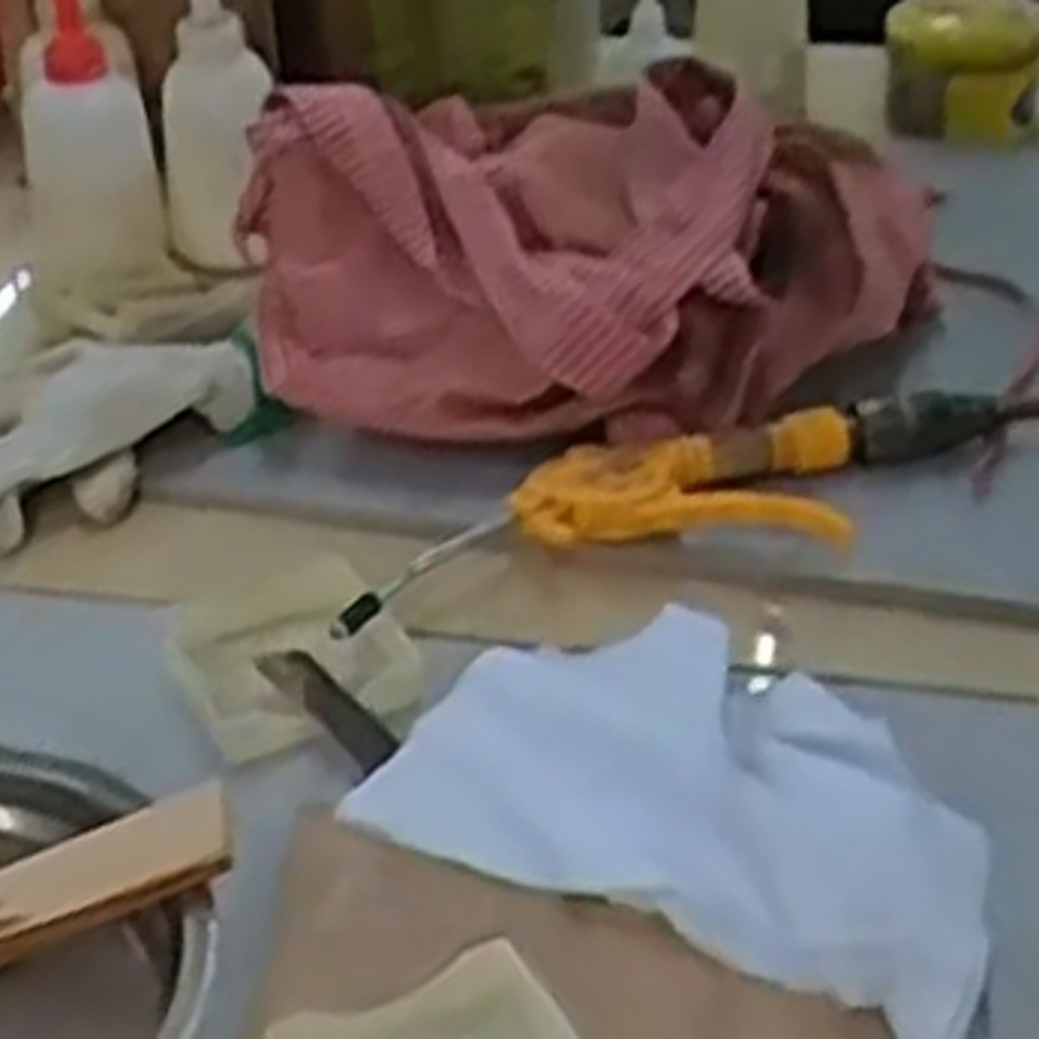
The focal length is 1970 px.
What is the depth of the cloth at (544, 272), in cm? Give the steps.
Opposite edges: (263, 276), (931, 232)
Actual size ≈ 27.6 cm
Size in the image = √((931 - 263)² + (276 - 232)²) = 669 px
Distance = focal length × actual size / size in the image = 1970 × 27.6 / 669 = 81.3 cm
